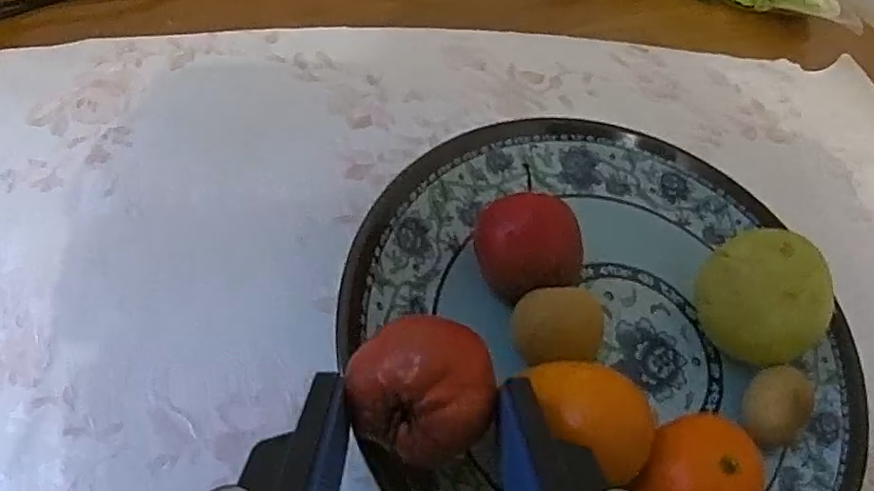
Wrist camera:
The wrinkled red apple at [423, 388] sits four inches from the camera.
The white cloth at [109, 212] sits seven inches from the camera.
For the wrinkled red apple at [423, 388], the width is one inch.
